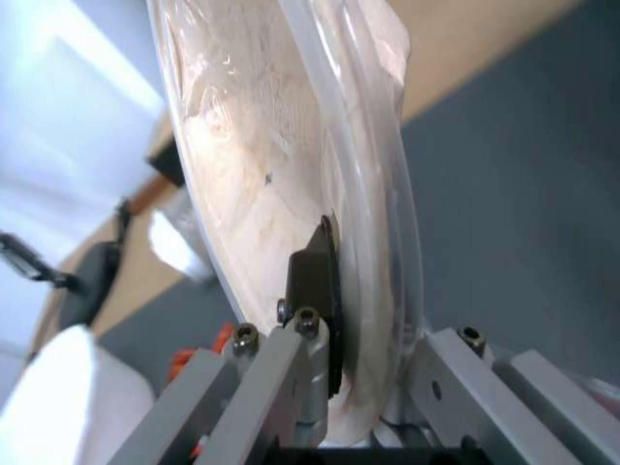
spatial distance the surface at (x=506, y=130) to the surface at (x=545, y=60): 6.4 centimeters
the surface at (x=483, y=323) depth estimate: 22.7 centimeters
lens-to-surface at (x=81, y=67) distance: 49.5 centimeters
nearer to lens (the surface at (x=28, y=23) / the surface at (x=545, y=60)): the surface at (x=545, y=60)
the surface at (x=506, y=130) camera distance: 28.0 centimeters
